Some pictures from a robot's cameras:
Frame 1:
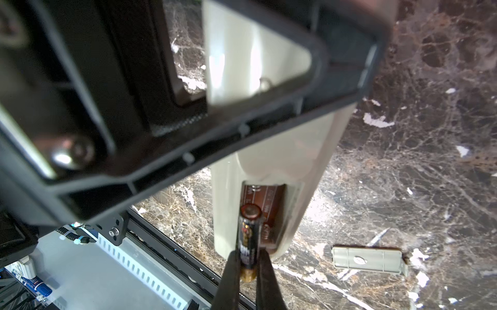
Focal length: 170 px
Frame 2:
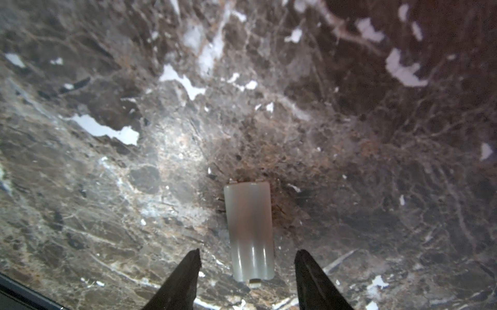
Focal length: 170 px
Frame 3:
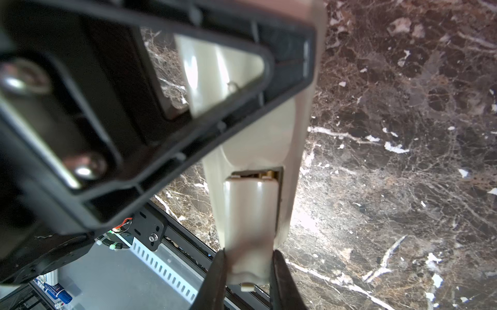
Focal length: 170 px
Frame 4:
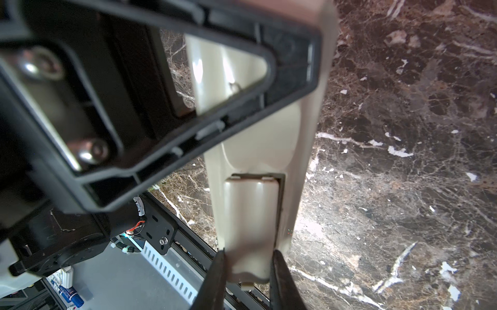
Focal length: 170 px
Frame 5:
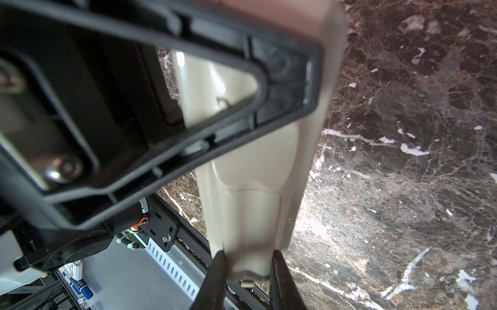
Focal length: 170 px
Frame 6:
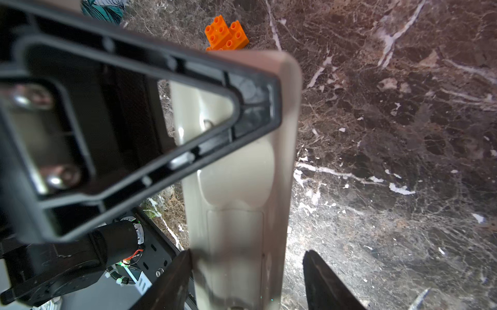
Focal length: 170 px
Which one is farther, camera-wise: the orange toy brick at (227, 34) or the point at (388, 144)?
The orange toy brick at (227, 34)
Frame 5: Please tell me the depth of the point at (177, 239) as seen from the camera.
32.0 centimeters
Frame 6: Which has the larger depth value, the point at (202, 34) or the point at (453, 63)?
The point at (202, 34)
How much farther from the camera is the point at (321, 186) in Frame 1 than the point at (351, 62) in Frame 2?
9.0 centimeters
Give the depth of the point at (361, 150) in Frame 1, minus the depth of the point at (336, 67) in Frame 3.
-3.2 centimeters
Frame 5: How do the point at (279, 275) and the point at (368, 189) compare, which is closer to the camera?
The point at (279, 275)
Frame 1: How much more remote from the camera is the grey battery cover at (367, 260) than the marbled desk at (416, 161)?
3.3 centimeters
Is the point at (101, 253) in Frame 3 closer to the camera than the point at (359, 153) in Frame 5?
No
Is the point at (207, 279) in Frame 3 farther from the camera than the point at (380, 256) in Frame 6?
No
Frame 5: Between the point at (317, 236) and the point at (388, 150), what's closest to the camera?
The point at (388, 150)
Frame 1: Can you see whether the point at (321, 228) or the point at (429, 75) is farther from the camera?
The point at (321, 228)
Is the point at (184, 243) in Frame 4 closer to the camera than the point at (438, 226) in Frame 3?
No
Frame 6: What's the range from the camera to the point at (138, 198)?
6.2 centimeters
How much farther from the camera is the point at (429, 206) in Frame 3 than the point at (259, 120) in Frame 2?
9.4 centimeters
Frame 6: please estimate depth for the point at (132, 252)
30.1 centimeters
